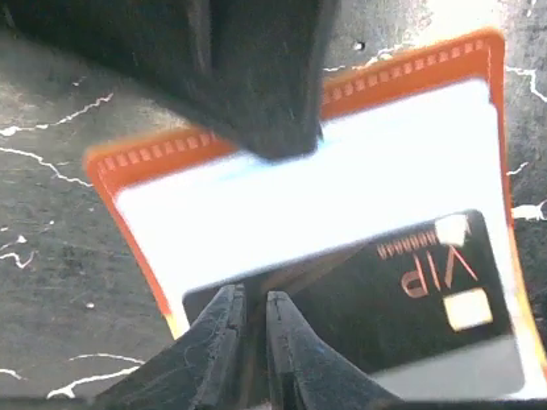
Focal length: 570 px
The surface at (98, 231) sits 173 mm from the camera.
Relative to the surface at (332, 356), the surface at (88, 92) is further back by 72 mm.
In this image, the depth of the surface at (446, 379) is roughly 168 mm.
Going straight from the surface at (88, 92) to the surface at (91, 347) covers 79 mm.
The surface at (91, 347) has a depth from the camera of 179 mm.
